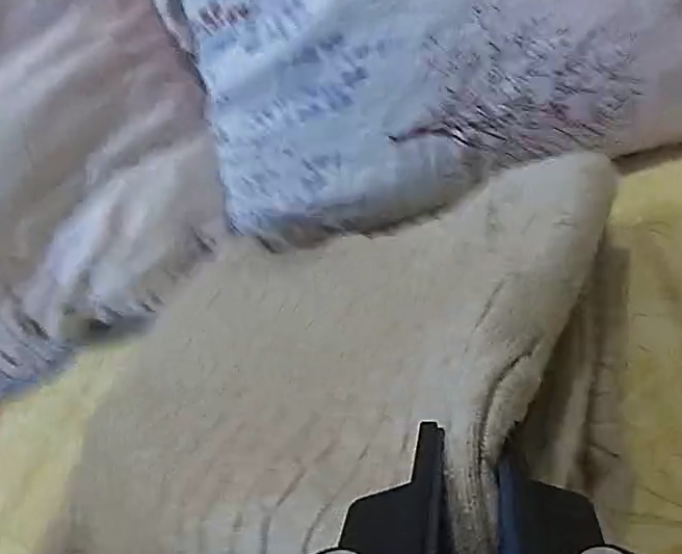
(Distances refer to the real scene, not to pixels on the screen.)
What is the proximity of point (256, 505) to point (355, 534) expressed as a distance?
80 millimetres

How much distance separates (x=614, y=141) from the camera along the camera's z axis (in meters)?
0.31

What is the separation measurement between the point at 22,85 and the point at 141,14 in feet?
0.38

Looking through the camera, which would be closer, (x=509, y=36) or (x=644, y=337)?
(x=644, y=337)

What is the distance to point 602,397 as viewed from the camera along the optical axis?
0.22 metres

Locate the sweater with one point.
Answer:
[348,373]

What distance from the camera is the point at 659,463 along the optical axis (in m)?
0.18

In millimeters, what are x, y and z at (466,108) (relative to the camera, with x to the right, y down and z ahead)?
(65, -90, 327)

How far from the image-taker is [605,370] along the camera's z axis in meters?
0.23

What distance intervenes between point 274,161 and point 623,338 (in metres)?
0.24

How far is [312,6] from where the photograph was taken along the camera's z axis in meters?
0.35

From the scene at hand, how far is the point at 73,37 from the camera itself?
0.44 m

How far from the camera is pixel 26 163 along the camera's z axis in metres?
0.47

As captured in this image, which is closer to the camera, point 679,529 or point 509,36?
point 679,529

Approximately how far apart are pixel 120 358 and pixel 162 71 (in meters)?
0.22

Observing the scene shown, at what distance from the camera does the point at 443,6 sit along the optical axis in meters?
0.31

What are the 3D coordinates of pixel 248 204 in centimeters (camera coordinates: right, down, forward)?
(-6.1, -4.7, 41.7)

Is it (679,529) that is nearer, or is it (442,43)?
(679,529)
